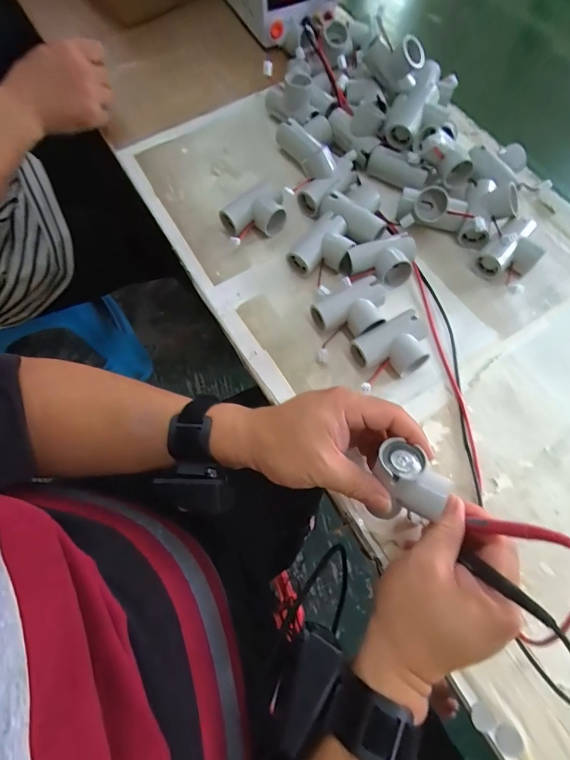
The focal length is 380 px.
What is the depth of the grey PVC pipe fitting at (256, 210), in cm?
44.6
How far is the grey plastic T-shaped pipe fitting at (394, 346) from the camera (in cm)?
38.1
